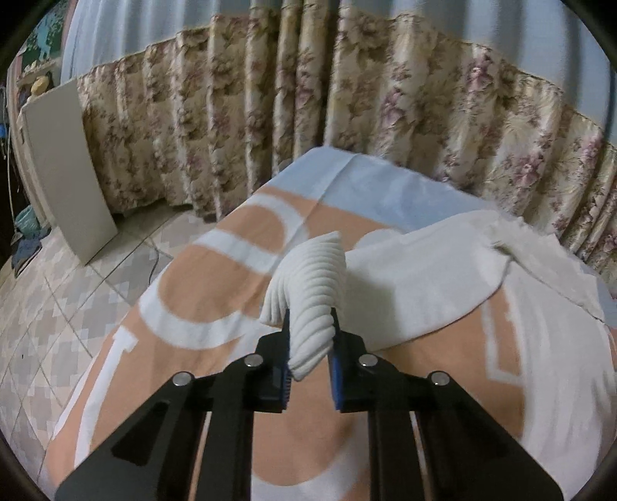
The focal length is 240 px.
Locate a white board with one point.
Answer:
[65, 166]

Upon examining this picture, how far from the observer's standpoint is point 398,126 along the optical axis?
511 millimetres

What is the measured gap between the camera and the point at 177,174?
103.2 centimetres

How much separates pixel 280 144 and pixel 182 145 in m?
0.512

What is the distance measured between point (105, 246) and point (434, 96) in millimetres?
1618

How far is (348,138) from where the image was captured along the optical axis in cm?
65.3

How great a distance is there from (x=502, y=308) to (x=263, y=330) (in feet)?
0.886

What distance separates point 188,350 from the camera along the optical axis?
0.495 ft

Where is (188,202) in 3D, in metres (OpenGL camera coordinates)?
(-0.662, 0.281, -1.167)

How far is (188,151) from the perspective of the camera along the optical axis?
2.837 ft

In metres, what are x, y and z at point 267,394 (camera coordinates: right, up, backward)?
(-0.013, -0.043, -0.063)

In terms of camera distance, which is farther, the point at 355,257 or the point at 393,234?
the point at 393,234

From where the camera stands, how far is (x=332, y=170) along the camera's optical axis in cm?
38.0

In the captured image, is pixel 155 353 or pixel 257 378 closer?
pixel 257 378

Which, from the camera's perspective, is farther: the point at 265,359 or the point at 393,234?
the point at 393,234

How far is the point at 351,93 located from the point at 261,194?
475 mm

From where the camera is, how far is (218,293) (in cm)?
19.2

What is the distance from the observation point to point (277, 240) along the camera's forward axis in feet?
0.817
